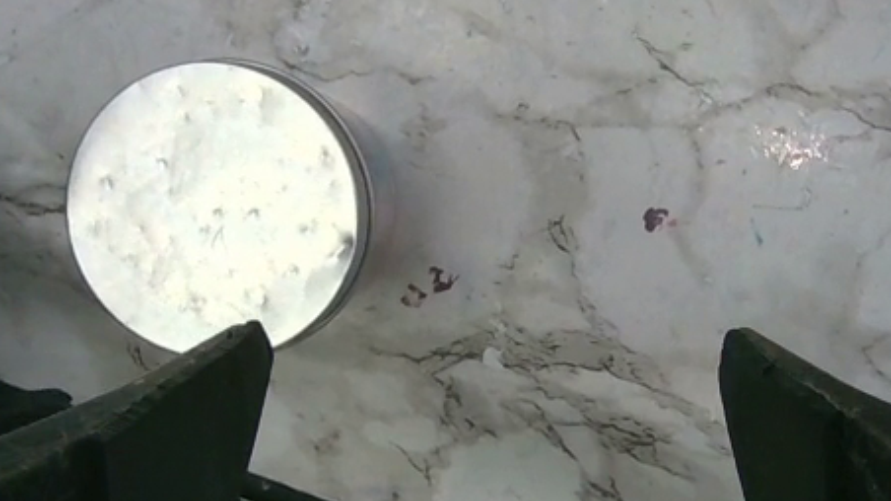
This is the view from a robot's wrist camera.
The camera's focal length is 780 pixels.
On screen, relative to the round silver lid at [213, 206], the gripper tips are lower.
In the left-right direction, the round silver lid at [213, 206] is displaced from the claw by 7.8 centimetres to the left.
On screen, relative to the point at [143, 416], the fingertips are higher.
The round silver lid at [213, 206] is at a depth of 21.0 centimetres.
